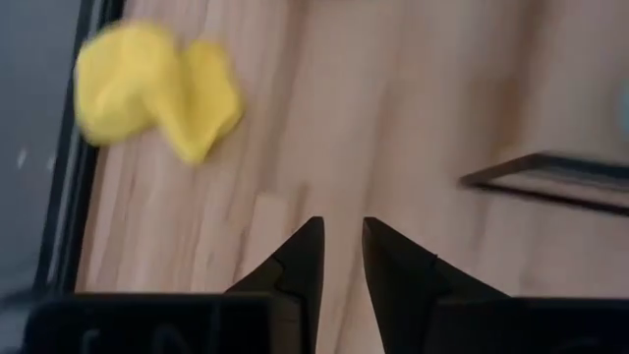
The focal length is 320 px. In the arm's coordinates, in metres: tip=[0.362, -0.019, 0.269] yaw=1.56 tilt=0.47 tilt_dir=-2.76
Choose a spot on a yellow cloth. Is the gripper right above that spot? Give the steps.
Yellow cloth: pixel (147, 85)
Going straight down, the gripper lands at: (370, 215)
Error right in the image ≈ -0.254 m
Error up in the image ≈ 0.152 m
Image right, in the arm's axes = (cos(yaw), sin(yaw)) = (cos(1.56), sin(1.56)) = (0.011, 1.000)
Image up, in the arm's axes = (-sin(yaw), cos(yaw)) = (-1.000, 0.011)
Move = error right * image right + error up * image up = -0.254 * (0.011, 1.000) + 0.152 * (-1.000, 0.011) = (-0.155, -0.252) m
New position = tip + move = (0.362, -0.019) + (-0.155, -0.252) = (0.207, -0.271) m
Distance to move = sqrt((-0.155)^2 + (-0.252)^2) = 0.296 m
Lined up (within 0.02 m)? 0.296 >= 0.02, so no
